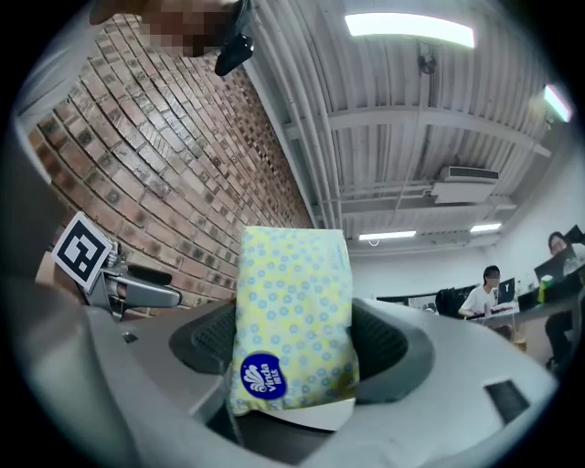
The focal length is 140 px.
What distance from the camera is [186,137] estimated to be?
0.425 metres

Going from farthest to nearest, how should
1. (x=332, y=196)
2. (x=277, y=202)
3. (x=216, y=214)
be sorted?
(x=332, y=196), (x=277, y=202), (x=216, y=214)

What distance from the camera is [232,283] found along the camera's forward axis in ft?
2.169

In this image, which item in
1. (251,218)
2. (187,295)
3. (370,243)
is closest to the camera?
(187,295)

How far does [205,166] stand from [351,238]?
3583 mm

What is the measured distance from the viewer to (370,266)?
337.3 centimetres

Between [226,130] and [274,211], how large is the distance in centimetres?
70.8

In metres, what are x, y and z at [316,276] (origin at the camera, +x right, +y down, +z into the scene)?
(0.014, 0.027, 0.081)

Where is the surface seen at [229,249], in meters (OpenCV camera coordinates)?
(-0.328, 0.093, 0.668)

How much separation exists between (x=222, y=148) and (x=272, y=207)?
0.603m

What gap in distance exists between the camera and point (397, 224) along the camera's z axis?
262.9 centimetres

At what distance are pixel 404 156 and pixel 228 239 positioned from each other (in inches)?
98.21

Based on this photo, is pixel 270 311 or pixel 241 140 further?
pixel 241 140

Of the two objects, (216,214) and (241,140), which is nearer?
(216,214)

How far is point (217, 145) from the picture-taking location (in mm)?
585

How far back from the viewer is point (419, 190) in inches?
73.35

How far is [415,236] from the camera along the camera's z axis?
9.002 feet

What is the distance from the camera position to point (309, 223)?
232.0cm

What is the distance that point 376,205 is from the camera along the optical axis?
2395mm

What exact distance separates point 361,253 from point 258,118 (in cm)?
344.5

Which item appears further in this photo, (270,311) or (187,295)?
(187,295)

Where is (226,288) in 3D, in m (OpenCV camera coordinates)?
(-0.334, 0.280, 0.617)

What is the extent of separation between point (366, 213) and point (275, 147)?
208.8cm
